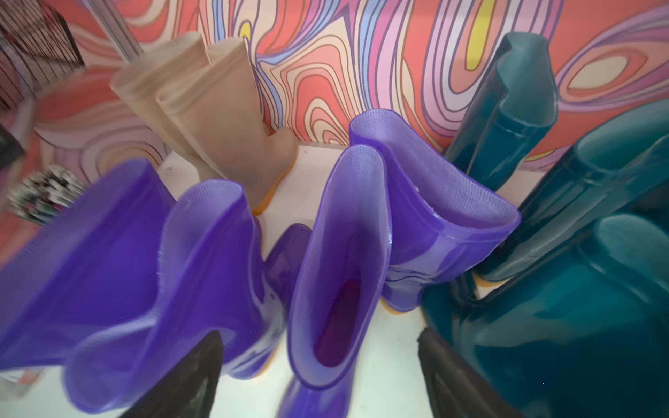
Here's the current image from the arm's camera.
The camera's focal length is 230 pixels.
Prompt: Would moving the gripper 54 cm in its pointing direction leave it still before the beige boot at pixel column 210, row 103? Yes or no?
Response: no

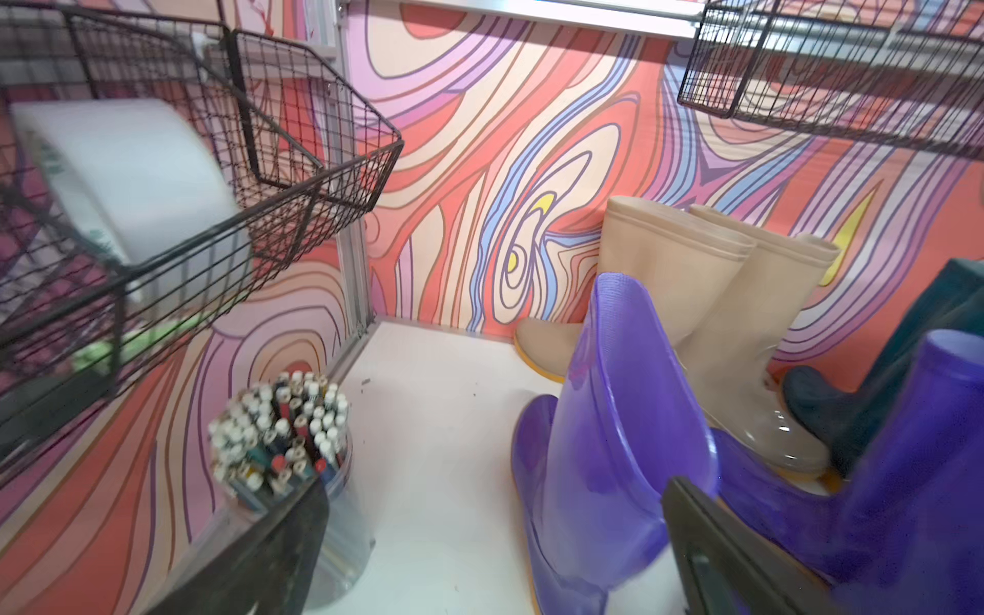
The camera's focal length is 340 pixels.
Prompt: Would moving the gripper 14 cm in its pointing direction leave it still before the beige rain boot at pixel column 678, row 252? Yes or no?
Response: yes

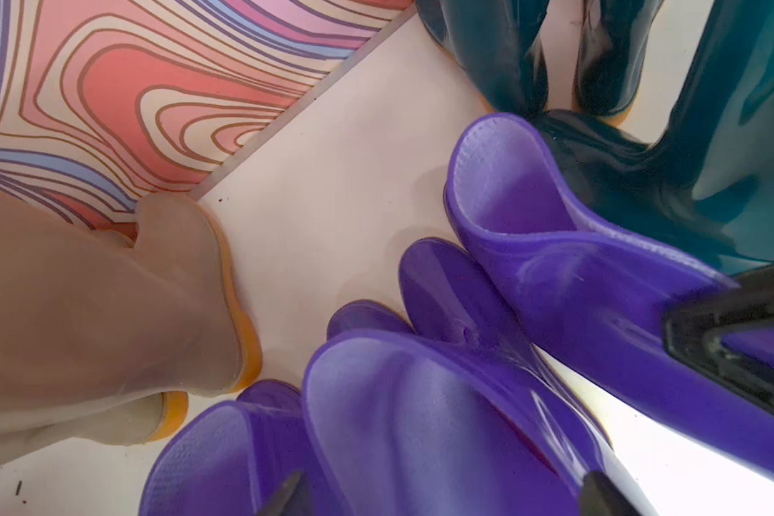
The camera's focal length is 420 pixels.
Prompt: Would moving the gripper 8 cm in its pointing direction leave it still before the beige boot at pixel column 15, row 325? Yes or no?
Response: yes

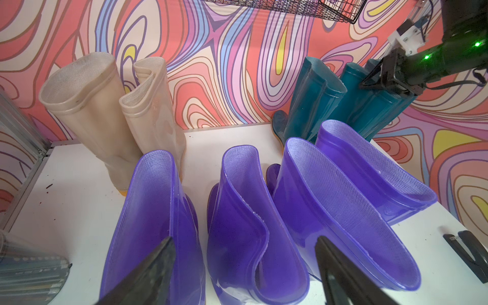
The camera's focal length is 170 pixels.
Prompt: Would moving the gripper 40 cm in its pointing direction leave it still before the beige boot at pixel column 80, row 93? Yes or no?
Response: no

